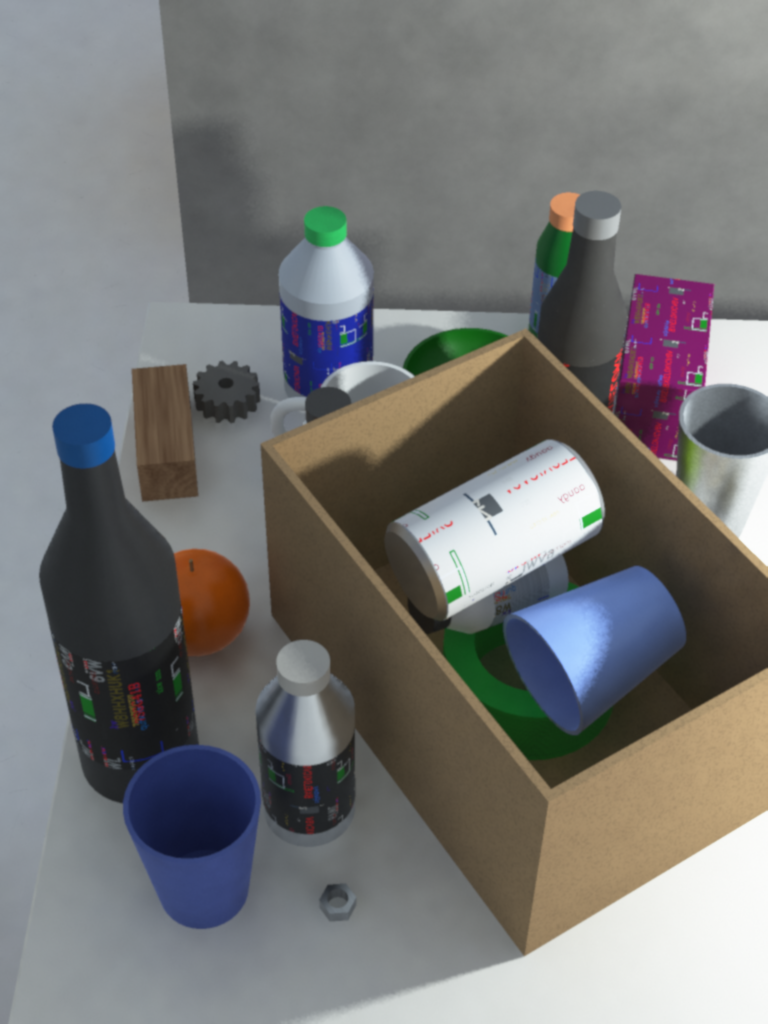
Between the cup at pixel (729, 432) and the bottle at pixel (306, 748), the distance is 41.6 cm.
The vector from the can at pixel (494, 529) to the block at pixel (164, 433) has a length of 33.0 cm.
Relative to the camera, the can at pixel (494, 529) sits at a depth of 97.8 cm.
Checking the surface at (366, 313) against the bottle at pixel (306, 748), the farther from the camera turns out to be the surface at (366, 313).
